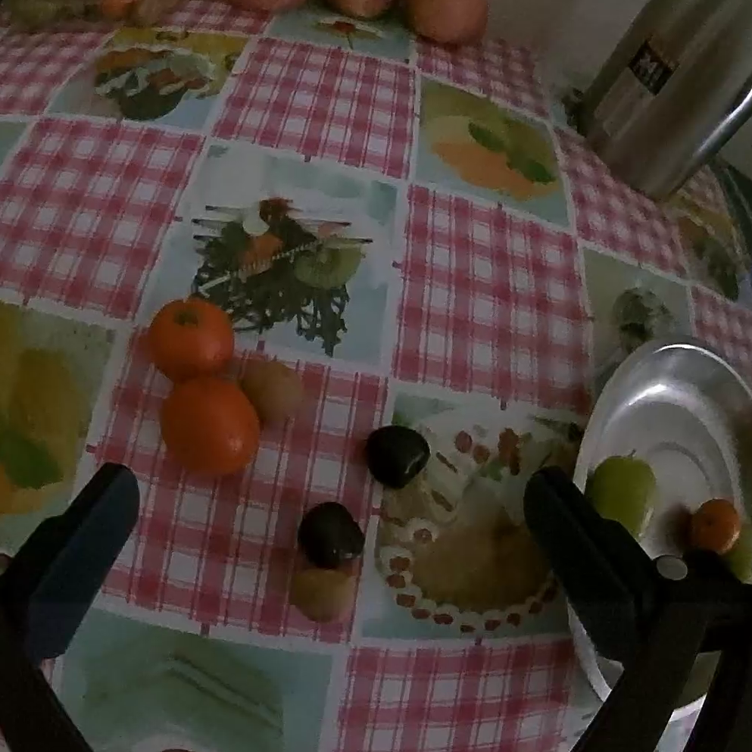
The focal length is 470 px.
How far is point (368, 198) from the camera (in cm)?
26.1
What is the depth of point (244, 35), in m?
0.308
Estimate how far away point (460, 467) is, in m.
0.208
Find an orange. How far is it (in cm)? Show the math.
Location: (207, 420)
Endpoints: (160, 426), (259, 426)
Size in pixels = 259 - 160 = 99 px
Physical size ≈ 3.8 cm
Depth = focal length * physical size / size in pixels = 470 * 3.8 / 99 = 18.0 cm
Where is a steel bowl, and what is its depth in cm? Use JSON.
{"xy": [675, 407], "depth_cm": 24.2}
